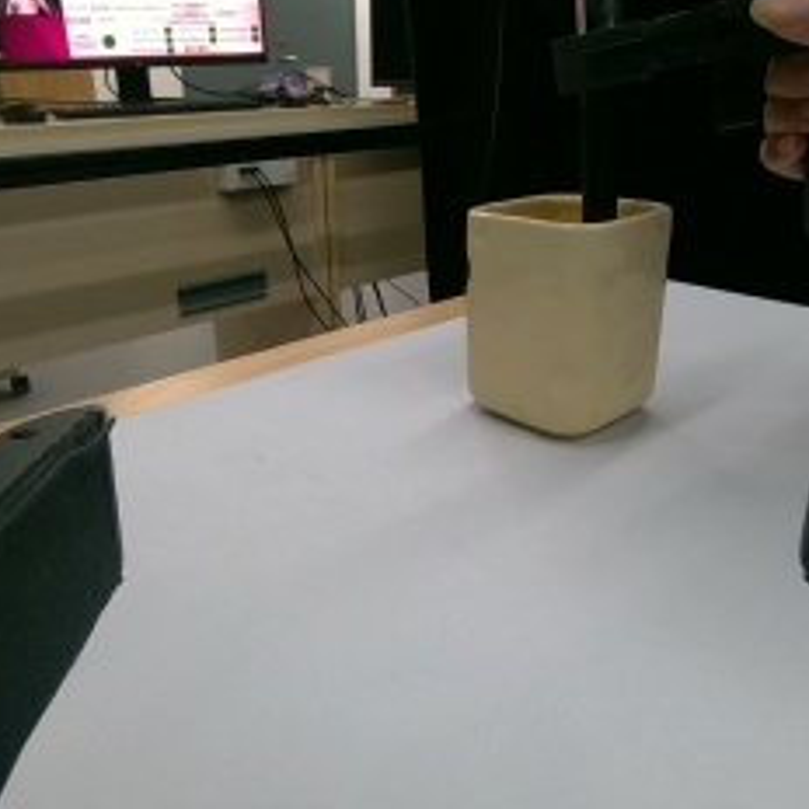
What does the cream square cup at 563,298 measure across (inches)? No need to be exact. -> 4 in.
